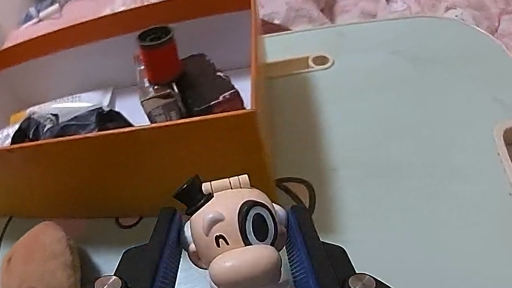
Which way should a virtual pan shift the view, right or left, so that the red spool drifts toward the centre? Left
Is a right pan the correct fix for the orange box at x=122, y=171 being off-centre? No
